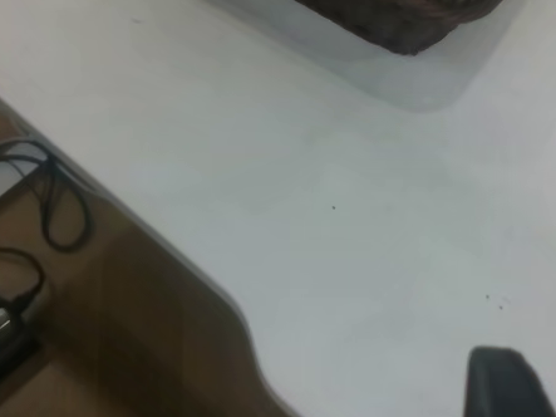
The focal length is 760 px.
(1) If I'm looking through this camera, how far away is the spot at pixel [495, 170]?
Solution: 48.5 cm
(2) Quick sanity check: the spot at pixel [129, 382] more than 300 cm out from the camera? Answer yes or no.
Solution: no
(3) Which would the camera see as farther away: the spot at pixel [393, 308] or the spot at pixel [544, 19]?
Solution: the spot at pixel [544, 19]
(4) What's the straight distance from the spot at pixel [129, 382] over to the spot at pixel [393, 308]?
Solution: 88.5 cm
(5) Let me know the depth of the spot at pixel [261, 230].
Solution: 45.3 cm
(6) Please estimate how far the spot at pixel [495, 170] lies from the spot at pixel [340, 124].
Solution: 10.2 cm
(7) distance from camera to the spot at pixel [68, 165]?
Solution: 47.2 cm
